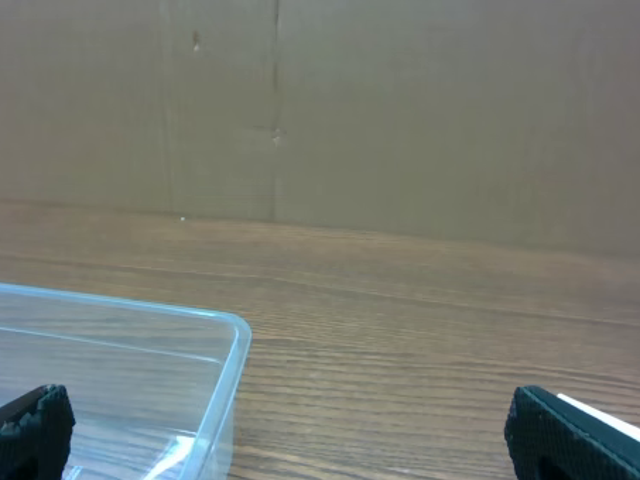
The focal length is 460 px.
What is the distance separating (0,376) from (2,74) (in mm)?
464

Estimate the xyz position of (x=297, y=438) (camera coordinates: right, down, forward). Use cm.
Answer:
(-1.6, 13.6, 31.3)

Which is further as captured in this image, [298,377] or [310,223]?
[310,223]

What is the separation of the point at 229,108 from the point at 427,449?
45.0 centimetres

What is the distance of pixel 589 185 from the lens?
1.933 feet

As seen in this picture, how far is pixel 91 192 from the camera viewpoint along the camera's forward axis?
0.644m

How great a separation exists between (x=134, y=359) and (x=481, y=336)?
12.12 inches

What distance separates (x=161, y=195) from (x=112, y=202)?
0.261 ft

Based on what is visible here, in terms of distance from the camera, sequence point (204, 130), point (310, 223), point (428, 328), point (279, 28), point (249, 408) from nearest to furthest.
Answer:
1. point (249, 408)
2. point (428, 328)
3. point (279, 28)
4. point (204, 130)
5. point (310, 223)

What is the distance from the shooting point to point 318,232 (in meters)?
0.626

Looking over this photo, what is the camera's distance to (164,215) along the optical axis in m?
0.645

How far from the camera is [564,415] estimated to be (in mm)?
81

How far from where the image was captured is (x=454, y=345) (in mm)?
421

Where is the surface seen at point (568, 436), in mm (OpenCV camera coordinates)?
(41, 32, 78)

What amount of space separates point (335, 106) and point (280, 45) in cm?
9.7

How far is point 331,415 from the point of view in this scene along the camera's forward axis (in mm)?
334

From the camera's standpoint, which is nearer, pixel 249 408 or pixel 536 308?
pixel 249 408

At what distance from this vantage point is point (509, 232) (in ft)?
2.039

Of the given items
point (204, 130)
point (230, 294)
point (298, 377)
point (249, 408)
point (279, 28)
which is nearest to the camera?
point (249, 408)

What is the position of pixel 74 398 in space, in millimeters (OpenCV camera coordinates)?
(-178, 115, 315)

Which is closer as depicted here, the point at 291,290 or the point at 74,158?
the point at 291,290

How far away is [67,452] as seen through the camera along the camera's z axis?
0.298 feet
